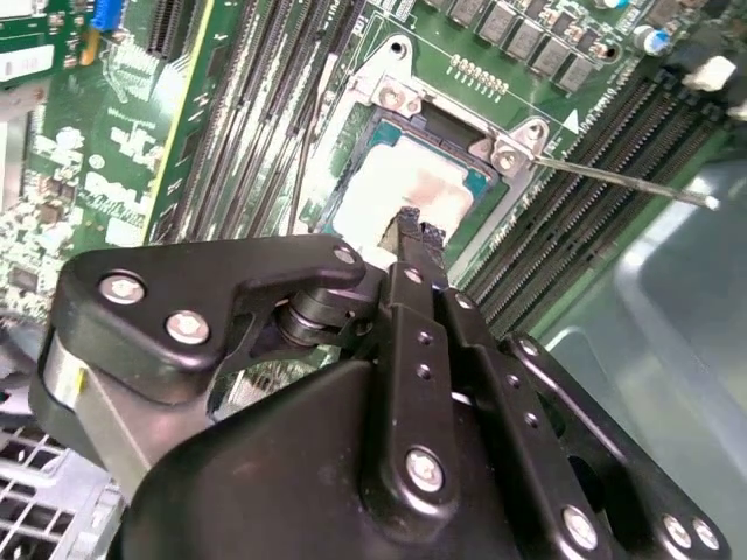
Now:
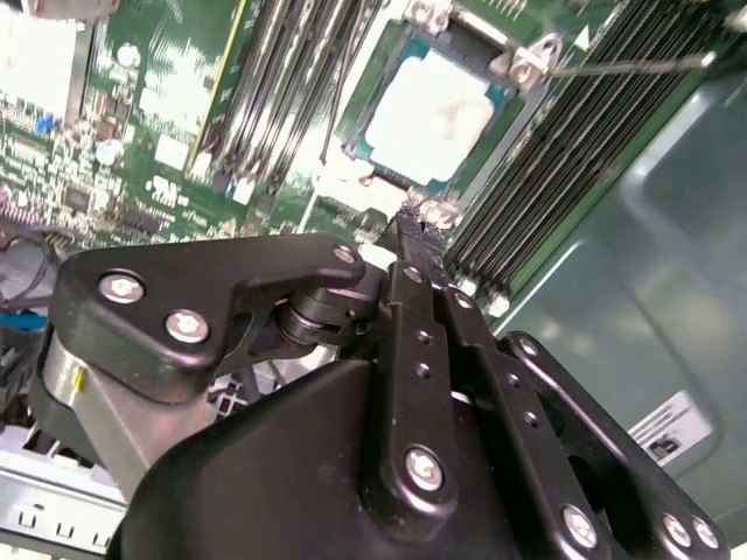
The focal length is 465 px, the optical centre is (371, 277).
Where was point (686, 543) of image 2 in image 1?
on the gripper
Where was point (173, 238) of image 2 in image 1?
hidden
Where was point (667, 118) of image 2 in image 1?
[665, 203]
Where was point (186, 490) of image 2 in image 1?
on the gripper
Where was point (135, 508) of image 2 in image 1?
on the gripper
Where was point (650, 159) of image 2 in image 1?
[647, 244]
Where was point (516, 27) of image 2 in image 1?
[497, 111]
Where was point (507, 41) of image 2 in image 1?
[487, 126]
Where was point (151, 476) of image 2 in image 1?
on the gripper
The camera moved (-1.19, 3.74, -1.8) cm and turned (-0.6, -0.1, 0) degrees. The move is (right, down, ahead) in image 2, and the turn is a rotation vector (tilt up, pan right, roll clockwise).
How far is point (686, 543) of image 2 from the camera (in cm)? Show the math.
Match in image 1: it moves with the camera, so can't triangulate
Depth by eye ≈ 7.7 cm
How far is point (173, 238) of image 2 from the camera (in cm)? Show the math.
Match in image 1: hidden, so can't triangulate
Depth by eye ≈ 23.7 cm
